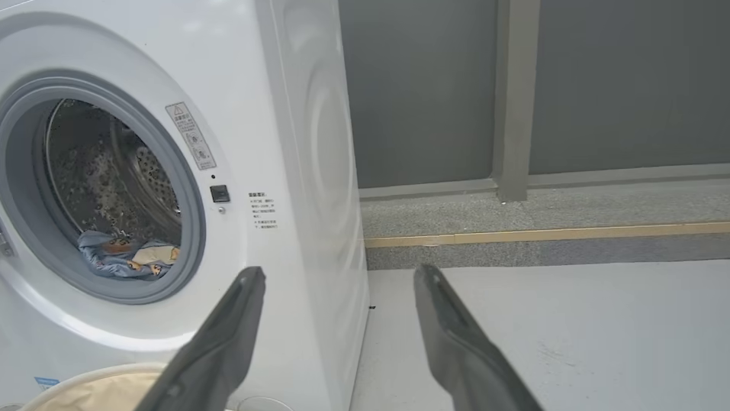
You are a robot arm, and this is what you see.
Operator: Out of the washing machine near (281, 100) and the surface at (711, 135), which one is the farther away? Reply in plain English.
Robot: Between the surface at (711, 135) and the washing machine near (281, 100), the one that lies farther from the camera is the surface at (711, 135).
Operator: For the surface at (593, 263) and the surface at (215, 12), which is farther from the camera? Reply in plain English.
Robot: Of the surface at (593, 263) and the surface at (215, 12), the more remote from the camera is the surface at (593, 263).
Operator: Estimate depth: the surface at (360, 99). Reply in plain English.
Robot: In camera coordinates, the surface at (360, 99) has a depth of 123.5 cm.
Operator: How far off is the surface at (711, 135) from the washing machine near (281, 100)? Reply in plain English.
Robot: A string stretched from the washing machine near (281, 100) to the surface at (711, 135) would measure 141.0 cm.
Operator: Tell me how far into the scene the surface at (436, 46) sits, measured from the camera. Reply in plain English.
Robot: Relative to the camera, the surface at (436, 46) sits at a depth of 116.5 cm.
